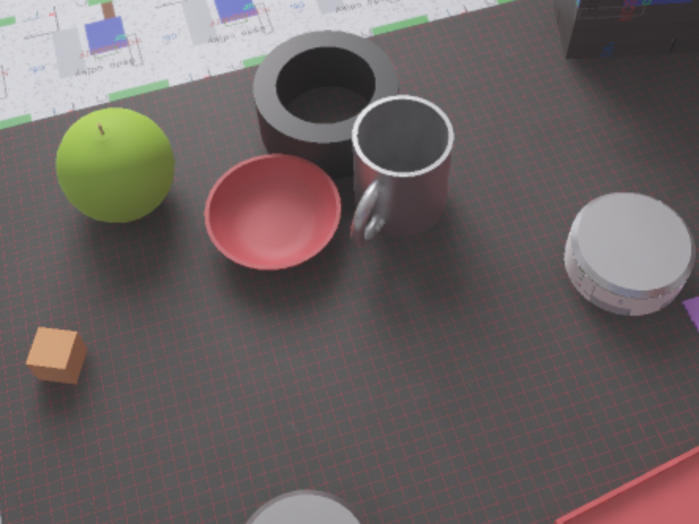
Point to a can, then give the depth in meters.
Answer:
(628, 253), 0.631 meters

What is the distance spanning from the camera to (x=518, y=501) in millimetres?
587

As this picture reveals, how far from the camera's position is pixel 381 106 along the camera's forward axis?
0.648m

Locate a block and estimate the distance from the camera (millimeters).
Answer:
[57,355], 615 millimeters

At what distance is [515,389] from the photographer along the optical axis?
0.623 metres

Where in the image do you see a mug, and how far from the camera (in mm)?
(404, 149), 698 mm

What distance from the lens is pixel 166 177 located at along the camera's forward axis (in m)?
0.661

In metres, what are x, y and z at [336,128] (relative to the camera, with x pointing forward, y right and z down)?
(0.673, -0.009, -0.098)

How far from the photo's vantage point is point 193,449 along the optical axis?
0.609 meters

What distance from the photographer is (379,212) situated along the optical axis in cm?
66.1

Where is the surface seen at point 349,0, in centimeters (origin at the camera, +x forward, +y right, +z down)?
(185.8, 0.0, -53.2)

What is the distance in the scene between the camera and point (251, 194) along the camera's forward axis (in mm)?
697

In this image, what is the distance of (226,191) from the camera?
686mm
